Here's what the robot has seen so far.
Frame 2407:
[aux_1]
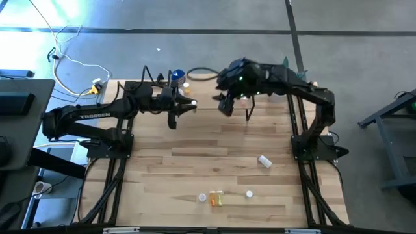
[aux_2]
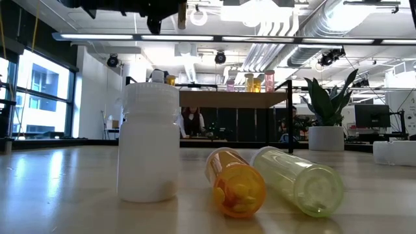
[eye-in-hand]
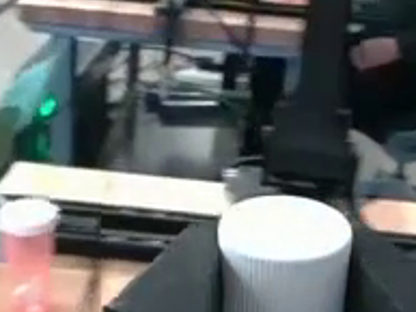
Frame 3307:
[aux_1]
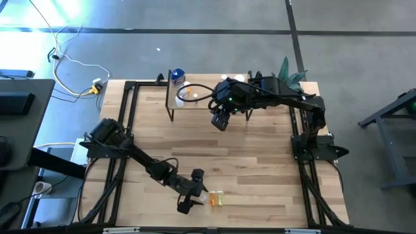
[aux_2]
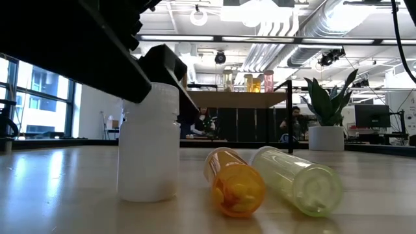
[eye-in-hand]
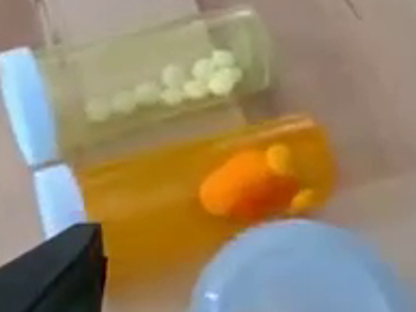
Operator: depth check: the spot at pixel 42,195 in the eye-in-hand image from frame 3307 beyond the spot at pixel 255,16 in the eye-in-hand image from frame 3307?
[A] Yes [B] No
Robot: [B] No
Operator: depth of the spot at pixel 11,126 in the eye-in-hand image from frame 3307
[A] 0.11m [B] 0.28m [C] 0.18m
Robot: [C] 0.18m
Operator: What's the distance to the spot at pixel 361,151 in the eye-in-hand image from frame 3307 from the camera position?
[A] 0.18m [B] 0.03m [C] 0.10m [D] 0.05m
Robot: [A] 0.18m
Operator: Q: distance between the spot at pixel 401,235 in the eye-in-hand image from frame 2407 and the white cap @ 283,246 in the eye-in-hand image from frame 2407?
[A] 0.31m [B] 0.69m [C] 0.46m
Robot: [B] 0.69m
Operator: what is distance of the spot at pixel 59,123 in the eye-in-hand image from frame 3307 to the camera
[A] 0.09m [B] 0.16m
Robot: [B] 0.16m
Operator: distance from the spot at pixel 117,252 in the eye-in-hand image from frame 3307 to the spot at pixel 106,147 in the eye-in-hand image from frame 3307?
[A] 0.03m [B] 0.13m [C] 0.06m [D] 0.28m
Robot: [A] 0.03m
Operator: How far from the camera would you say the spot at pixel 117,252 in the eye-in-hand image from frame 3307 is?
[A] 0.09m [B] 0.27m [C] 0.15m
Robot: [C] 0.15m
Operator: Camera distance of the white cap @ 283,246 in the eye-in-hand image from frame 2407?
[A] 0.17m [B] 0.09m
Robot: [B] 0.09m
